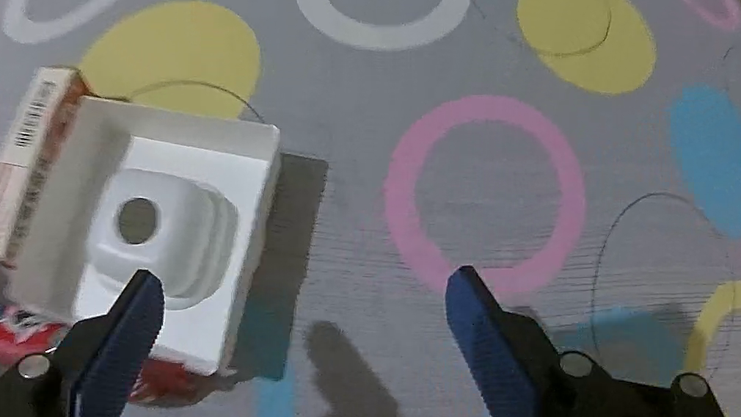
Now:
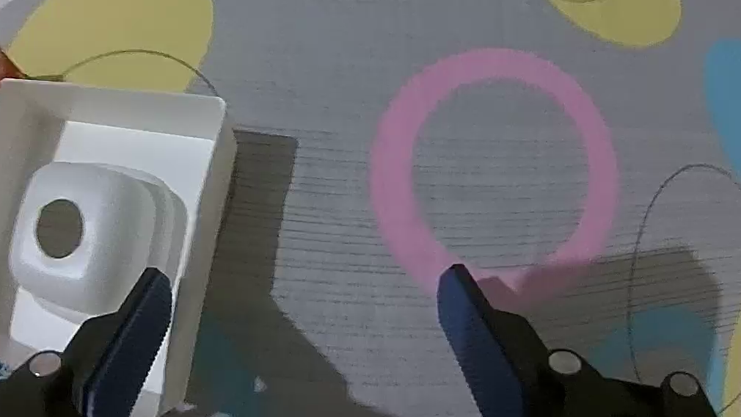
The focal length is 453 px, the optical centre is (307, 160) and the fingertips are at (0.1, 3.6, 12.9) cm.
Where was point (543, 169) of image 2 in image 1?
[522, 194]
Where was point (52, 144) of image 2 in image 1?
[120, 154]
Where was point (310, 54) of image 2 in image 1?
[339, 95]
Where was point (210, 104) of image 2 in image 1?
[264, 131]
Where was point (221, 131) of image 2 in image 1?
[275, 153]
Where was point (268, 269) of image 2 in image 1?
[303, 261]
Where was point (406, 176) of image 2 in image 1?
[412, 195]
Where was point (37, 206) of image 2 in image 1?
[117, 203]
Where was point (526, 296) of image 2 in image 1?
[504, 292]
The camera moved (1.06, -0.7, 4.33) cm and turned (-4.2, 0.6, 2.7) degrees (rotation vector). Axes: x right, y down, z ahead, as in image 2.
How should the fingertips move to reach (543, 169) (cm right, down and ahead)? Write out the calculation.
Match in image 1: (522, 194)
Lens distortion: large, but it has little effect on this depth
Corrected for the turn = (522, 194) rotated by (4.2, -0.6, -2.7) degrees = (516, 151)
Parallax in x = 516 - 543 = -27 px
Pixels from centre = 516 - 307 = 209 px
Depth = (focal length * move right - pixels from centre * move ahead) / parallax = (453 * 1.06 - 209 * 4.33) / (-27) = (480.18 - 904.97) / (-27) = -424.79 / (-27) = 15.7 cm
Right of the camera: about 9.0 cm
Down from the camera: about 0.4 cm
Offset = (right, down, depth) - fingertips = (9.0, 0.4, 15.7) - (0.1, 3.6, 12.9) = (8.9, -3.2, 2.8) cm
Between the fingers? no
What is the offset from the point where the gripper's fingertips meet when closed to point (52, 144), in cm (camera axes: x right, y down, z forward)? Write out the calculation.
Match in image 1: (120, 154)
Lens distortion: too large to triangulate
Estimated depth: about 16.9 cm
Right of the camera: about -10.7 cm
Down from the camera: about -0.7 cm
Offset = (right, down, depth) - fingertips = (-10.7, -0.7, 16.9) - (0.1, 3.6, 12.9) = (-10.8, -4.3, 4.0) cm
Between the fingers? no
